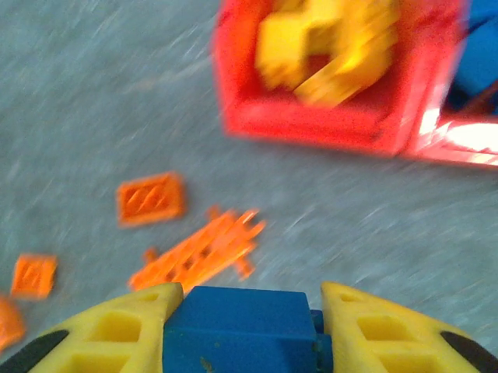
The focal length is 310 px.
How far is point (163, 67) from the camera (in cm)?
28.5
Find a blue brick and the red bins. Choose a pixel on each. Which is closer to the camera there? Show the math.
Blue brick: pixel (242, 327), depth ≈ 7.2 cm
Red bins: pixel (311, 128), depth ≈ 20.2 cm
Compare the depths: 7.2 < 20.2
Closer: blue brick
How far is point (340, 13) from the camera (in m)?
0.211
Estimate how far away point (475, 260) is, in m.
0.195
